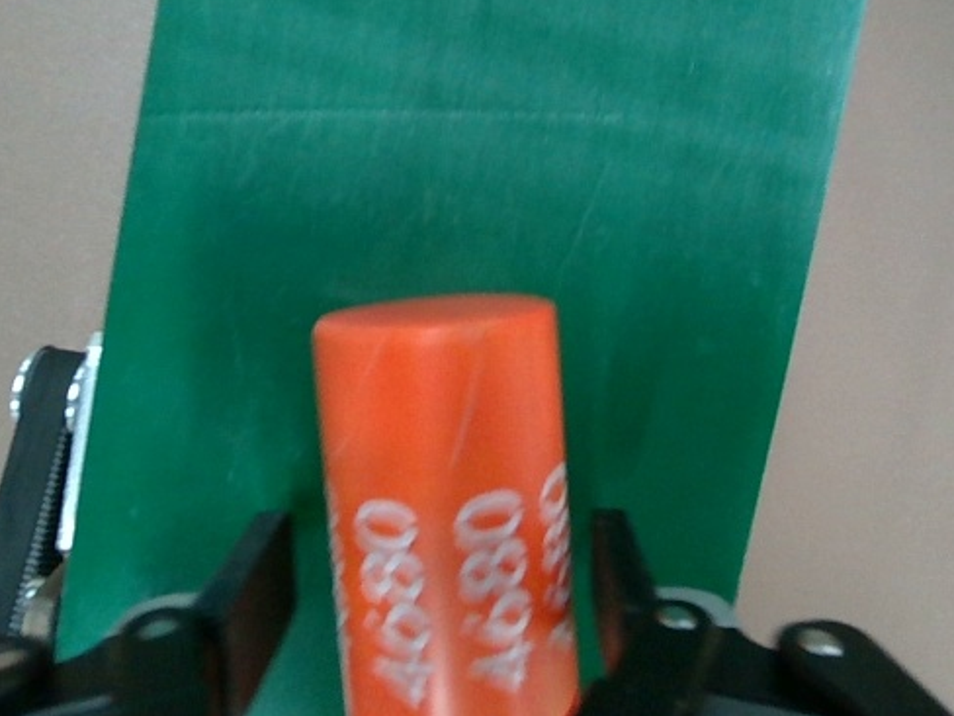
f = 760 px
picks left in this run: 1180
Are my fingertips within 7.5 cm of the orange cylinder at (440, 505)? yes
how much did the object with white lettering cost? Can't tell from the photo.
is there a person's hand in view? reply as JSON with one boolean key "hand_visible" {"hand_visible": false}
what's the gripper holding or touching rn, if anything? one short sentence It doesn't look like it's holding anything yet; there are visible gaps between the finger tips and the orange cylinder between them.
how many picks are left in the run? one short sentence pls There are 1180 picks left in this run.
